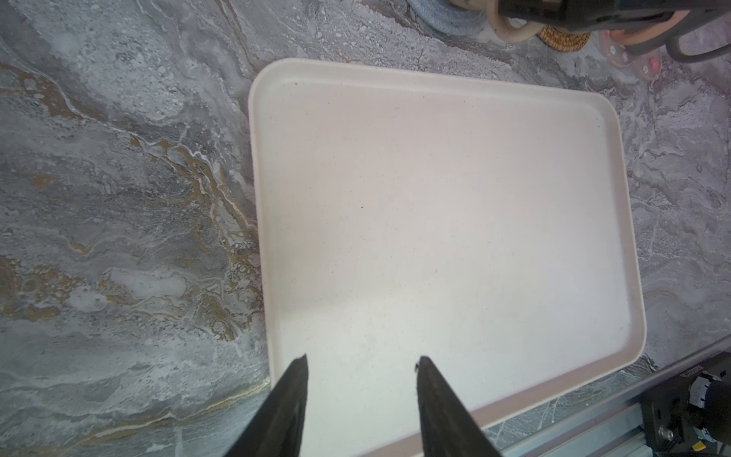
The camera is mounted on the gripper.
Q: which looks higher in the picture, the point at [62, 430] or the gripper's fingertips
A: The gripper's fingertips.
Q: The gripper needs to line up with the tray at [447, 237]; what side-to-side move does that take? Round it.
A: 3 inches right.
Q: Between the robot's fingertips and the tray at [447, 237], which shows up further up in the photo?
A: The tray at [447, 237].
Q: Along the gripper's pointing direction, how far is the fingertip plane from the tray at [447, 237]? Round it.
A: 5 inches.
